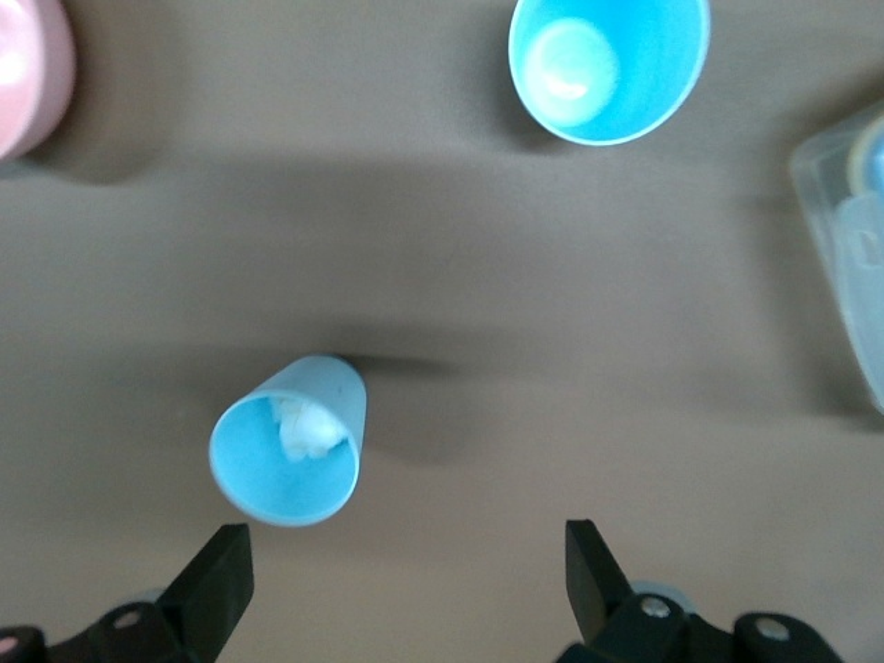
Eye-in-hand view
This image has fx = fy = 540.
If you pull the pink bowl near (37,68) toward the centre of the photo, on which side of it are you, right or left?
Right.
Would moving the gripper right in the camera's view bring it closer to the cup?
No.
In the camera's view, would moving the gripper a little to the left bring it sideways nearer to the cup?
Yes.
